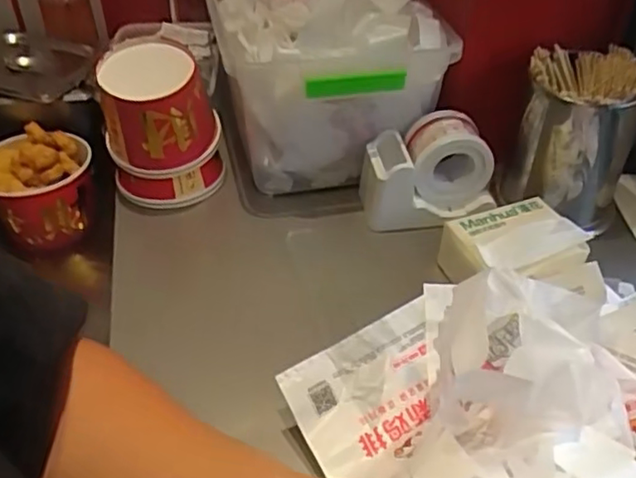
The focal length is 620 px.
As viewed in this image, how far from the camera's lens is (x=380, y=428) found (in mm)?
472

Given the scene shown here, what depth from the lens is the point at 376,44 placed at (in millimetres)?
640

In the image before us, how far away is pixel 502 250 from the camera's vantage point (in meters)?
0.60

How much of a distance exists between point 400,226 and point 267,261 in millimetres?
156

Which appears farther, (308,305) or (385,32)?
(308,305)

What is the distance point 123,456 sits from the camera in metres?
0.32

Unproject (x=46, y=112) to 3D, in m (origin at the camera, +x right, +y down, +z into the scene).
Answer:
(-0.338, -0.158, 0.785)

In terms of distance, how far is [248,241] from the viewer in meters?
0.71

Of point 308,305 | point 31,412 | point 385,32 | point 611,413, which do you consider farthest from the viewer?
point 308,305

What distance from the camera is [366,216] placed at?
0.71 meters

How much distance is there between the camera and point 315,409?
1.571ft

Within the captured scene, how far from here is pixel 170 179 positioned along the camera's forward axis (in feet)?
2.34

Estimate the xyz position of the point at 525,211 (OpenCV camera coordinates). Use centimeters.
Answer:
(21.5, -2.9, 63.2)

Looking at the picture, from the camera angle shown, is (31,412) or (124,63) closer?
(31,412)

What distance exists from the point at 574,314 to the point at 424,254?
273 millimetres

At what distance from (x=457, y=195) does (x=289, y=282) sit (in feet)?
0.71

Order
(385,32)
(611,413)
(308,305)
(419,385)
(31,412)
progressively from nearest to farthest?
(31,412), (611,413), (419,385), (385,32), (308,305)

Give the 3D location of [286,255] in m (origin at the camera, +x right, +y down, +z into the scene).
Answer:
(-0.035, 0.018, 0.700)

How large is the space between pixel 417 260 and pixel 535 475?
35.3 cm

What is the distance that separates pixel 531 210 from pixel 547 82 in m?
0.13

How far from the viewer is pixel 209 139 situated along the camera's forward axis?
2.328 ft

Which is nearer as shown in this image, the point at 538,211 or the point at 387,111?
the point at 538,211

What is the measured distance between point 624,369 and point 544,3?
25.50 inches
